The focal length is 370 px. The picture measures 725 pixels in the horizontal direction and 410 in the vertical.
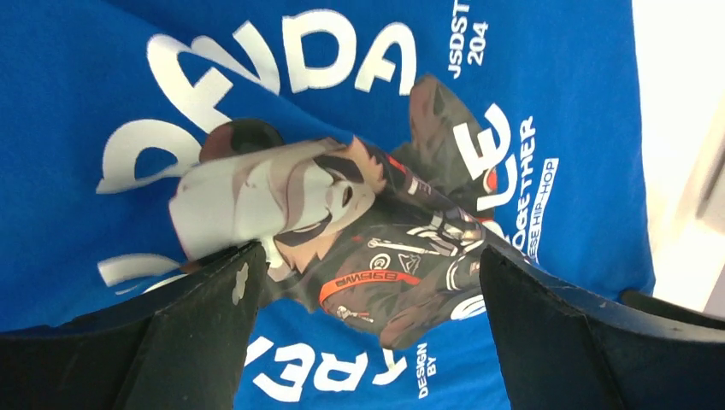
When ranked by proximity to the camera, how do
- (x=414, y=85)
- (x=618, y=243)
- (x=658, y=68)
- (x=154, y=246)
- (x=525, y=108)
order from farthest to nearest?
(x=618, y=243)
(x=658, y=68)
(x=525, y=108)
(x=414, y=85)
(x=154, y=246)

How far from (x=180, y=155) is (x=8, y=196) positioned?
46 millimetres

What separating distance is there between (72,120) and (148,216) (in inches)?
1.39

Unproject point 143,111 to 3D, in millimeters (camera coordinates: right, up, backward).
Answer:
(-69, 29, -112)

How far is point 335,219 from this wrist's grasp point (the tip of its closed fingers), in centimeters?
1.9

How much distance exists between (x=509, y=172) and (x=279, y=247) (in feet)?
0.433

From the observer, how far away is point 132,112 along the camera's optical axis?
11.1cm

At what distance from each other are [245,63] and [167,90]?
0.027 m

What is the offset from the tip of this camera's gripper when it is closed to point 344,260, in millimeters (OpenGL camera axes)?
(-11, -6, -20)

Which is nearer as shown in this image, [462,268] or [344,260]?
[344,260]

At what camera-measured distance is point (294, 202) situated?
0.137m

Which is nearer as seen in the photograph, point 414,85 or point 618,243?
point 414,85

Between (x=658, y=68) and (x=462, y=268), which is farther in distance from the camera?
(x=658, y=68)

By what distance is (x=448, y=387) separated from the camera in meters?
0.252

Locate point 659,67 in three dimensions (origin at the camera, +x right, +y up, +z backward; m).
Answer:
(0.207, 0.098, -0.259)

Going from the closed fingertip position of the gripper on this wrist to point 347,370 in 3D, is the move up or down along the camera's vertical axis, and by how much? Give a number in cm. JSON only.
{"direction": "down", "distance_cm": 6.9}

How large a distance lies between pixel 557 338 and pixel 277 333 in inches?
4.72

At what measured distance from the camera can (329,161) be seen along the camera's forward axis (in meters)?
0.138

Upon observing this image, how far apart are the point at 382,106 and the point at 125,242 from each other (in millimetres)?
108

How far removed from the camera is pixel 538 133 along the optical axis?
203 millimetres

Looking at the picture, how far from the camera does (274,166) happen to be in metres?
0.129

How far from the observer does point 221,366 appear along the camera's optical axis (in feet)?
0.353

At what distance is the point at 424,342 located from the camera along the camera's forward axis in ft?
0.739

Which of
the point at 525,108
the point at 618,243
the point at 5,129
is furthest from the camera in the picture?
the point at 618,243

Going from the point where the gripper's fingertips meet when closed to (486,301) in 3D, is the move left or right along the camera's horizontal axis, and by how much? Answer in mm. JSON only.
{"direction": "right", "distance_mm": 44}

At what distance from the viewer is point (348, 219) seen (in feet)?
0.513

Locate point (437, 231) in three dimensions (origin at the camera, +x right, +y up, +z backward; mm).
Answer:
(33, -13, -179)
